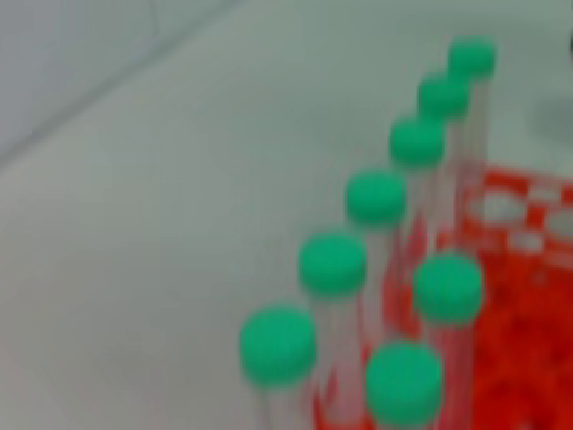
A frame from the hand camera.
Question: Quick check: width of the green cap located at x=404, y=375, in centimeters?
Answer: 1.9

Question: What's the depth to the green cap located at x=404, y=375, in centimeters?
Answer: 24.2

